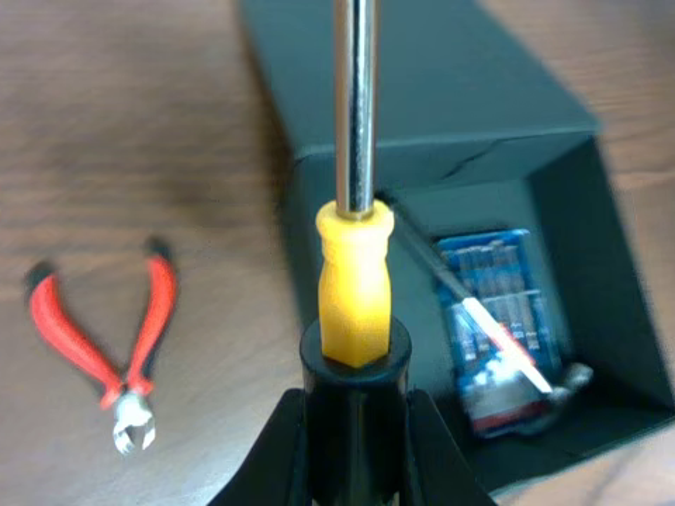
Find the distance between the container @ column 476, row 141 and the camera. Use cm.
Looks like 25.7cm.

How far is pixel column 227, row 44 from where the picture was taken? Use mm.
Estimated at 323mm.

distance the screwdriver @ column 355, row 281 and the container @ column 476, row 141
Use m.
approx 0.212m

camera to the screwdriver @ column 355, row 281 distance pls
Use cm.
Its depth is about 7.2cm.

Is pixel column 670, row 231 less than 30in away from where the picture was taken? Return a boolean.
true

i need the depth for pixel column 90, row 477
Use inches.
I'd say 9.6in.

